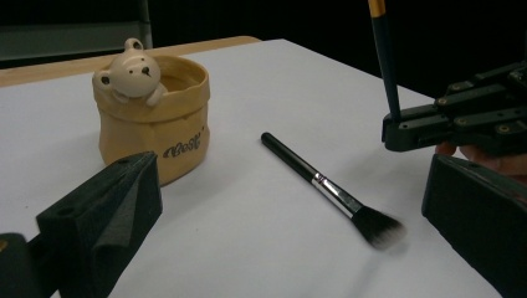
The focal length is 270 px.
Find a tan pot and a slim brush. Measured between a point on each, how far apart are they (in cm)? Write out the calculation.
Tan pot: at (163, 128), depth ≈ 18.2 cm
Slim brush: at (383, 231), depth ≈ 19.3 cm
Gap in the image plane ≈ 17.0 cm
Depth gap = 19.3 - 18.2 = 1.1 cm
Straight-line distance = sqrt(gap in the image plane^2 + depth gap^2) = sqrt(17.0^2 + 1.1^2) = 17.0 cm
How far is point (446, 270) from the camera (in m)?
0.19
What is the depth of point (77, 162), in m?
0.22
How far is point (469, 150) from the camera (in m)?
0.20
